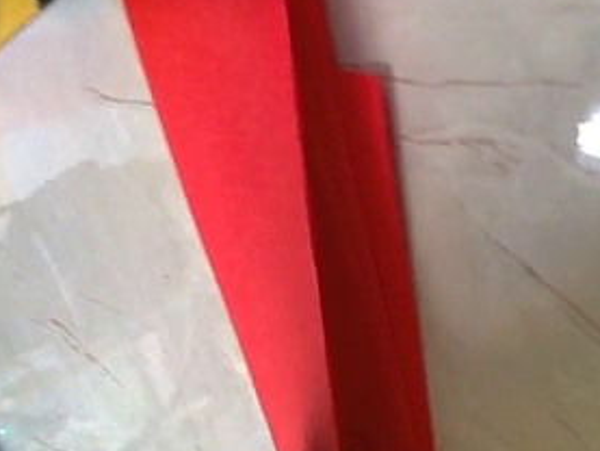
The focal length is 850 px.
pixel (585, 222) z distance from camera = 6.2 centimetres.
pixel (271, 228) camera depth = 9.3 centimetres.
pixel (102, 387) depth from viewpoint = 17.6 centimetres.
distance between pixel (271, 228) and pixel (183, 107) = 1.9 centimetres.
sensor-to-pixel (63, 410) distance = 21.1 centimetres.
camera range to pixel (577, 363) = 6.8 centimetres.
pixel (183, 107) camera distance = 10.1 centimetres.
